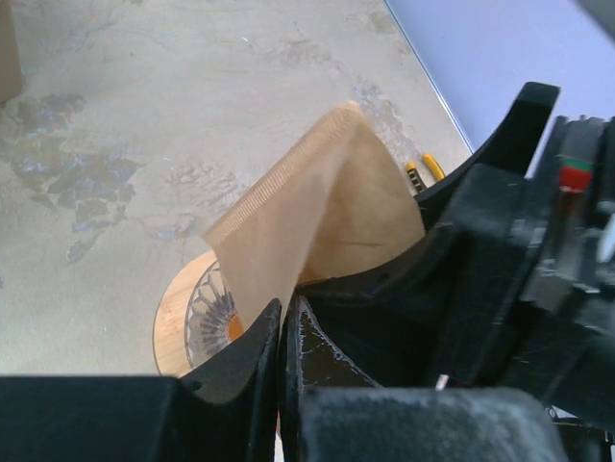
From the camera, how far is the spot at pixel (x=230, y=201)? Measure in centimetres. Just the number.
45.6

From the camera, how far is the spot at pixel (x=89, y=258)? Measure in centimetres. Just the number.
37.5

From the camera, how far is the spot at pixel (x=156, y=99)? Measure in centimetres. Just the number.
45.4

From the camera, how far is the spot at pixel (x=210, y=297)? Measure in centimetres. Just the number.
26.9

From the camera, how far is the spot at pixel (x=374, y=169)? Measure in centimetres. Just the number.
13.6

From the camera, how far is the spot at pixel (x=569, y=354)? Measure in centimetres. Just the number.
8.8

